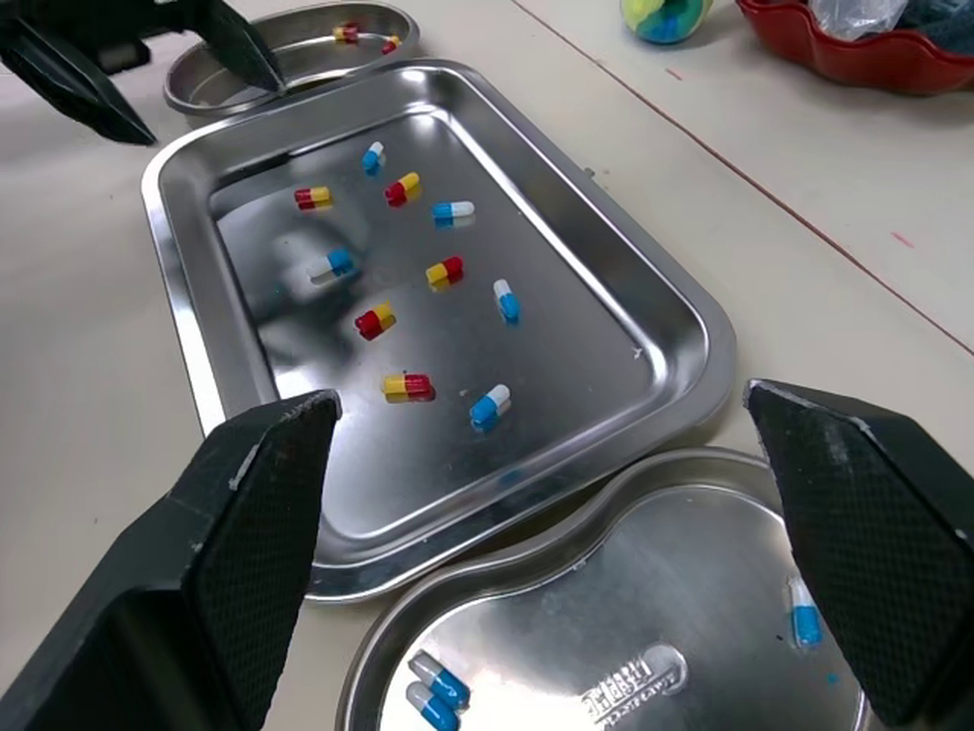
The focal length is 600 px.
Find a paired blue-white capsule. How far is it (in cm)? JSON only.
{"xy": [506, 297], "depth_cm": 28.0}
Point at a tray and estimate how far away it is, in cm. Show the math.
Position in the image: (617, 358)
Edges: (200, 409), (605, 195)
Size in the image = sqrt((605 - 200)**2 + (409 - 195)**2) = 458 px
Real size ~ 21.0 cm
Distance = focal length * real size / size in the image = 600 * 21.0 / 458 = 27.5 cm
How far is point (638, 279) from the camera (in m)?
0.270
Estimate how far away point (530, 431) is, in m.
0.245
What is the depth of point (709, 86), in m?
0.378
